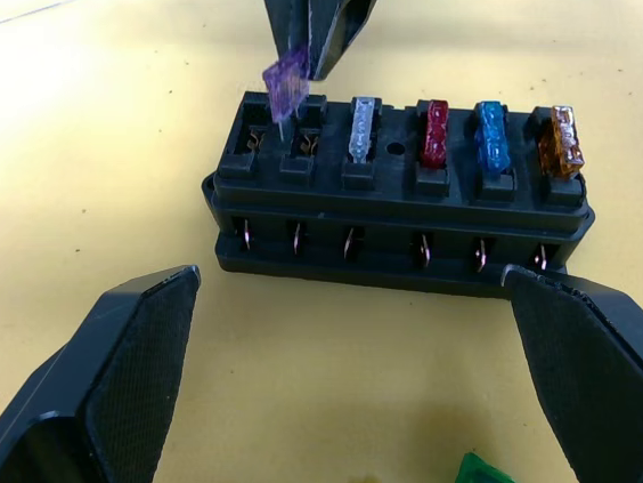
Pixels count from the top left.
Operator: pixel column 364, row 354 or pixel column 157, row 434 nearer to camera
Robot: pixel column 157, row 434
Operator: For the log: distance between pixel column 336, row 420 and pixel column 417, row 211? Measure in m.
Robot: approximately 0.053 m
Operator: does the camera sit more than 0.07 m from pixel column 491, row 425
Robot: yes
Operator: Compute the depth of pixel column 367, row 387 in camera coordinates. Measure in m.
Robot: approximately 0.110 m
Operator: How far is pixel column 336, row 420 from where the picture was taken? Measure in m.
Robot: approximately 0.106 m
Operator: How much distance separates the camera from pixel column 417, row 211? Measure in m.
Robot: approximately 0.109 m
